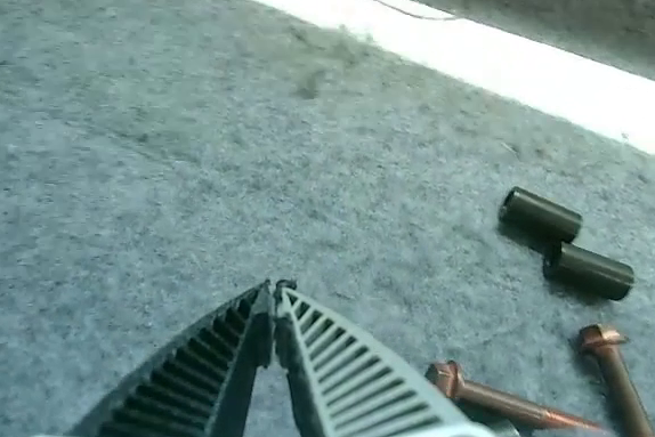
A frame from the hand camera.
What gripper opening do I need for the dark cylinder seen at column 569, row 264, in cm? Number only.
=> 1.7
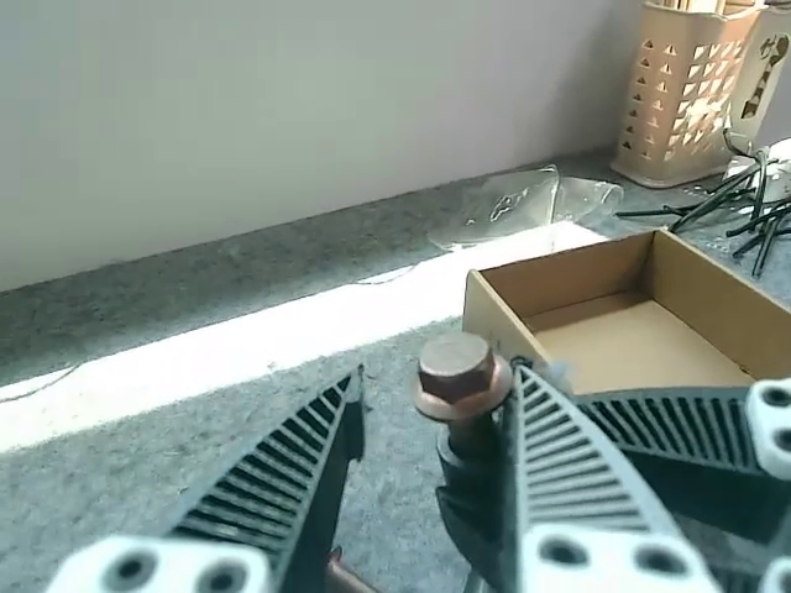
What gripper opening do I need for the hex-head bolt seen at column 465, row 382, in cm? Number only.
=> 1.9
